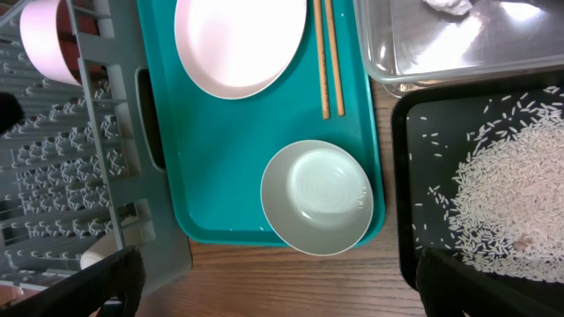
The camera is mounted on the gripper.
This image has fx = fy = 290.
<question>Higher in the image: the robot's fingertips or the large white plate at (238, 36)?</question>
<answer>the large white plate at (238, 36)</answer>
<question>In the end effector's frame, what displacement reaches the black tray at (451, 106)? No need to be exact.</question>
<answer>0.16m to the right, 0.01m up and 0.19m forward</answer>
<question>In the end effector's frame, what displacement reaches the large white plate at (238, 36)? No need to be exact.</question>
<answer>0.05m to the left, 0.06m up and 0.31m forward</answer>
